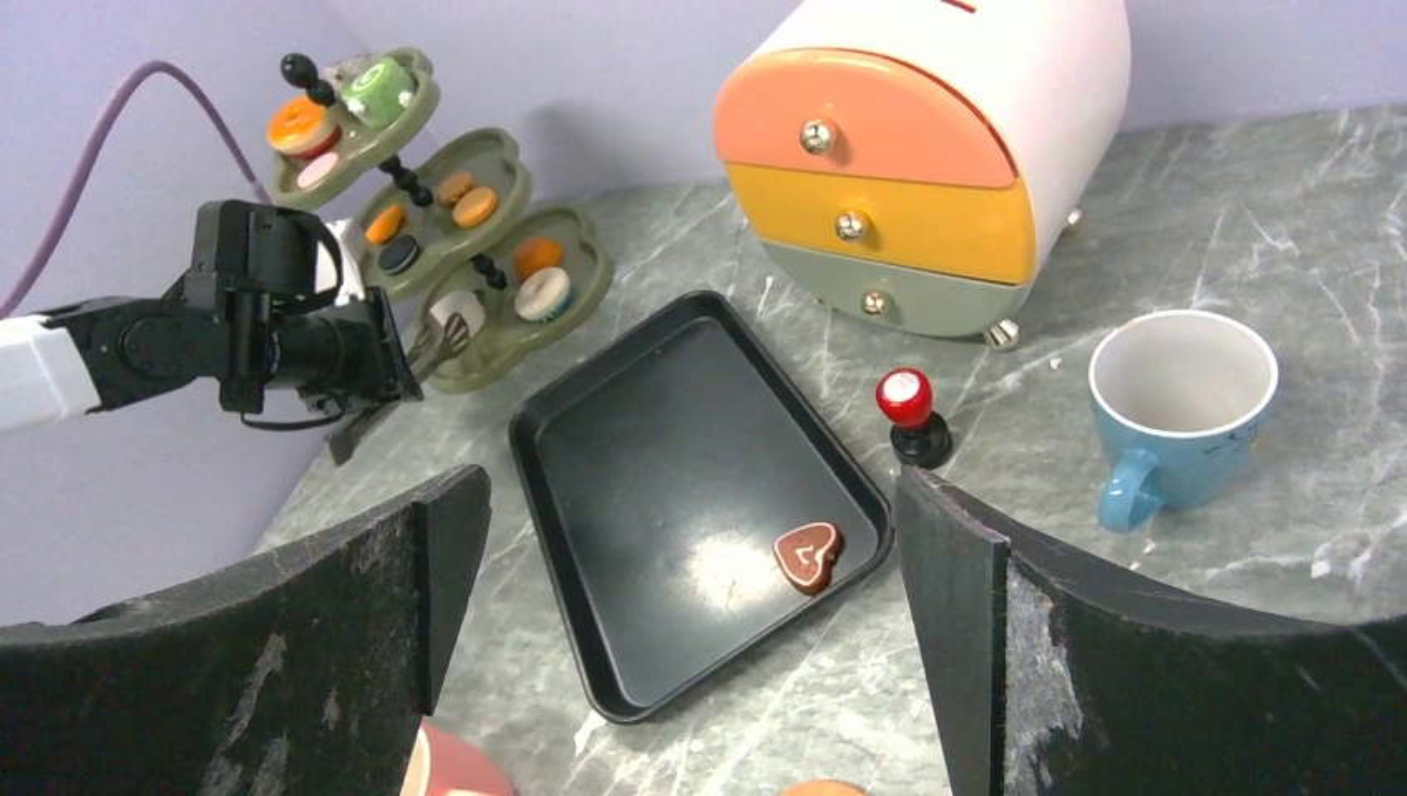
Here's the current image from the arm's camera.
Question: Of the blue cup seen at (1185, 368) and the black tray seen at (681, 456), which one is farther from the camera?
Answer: Probably the black tray.

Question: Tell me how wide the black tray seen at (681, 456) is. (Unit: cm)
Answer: Looks like 24.0 centimetres.

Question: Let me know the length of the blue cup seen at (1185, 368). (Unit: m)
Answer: Around 0.110 metres, longest side.

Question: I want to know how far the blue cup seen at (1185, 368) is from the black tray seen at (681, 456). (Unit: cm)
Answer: Roughly 36.3 centimetres in a straight line.

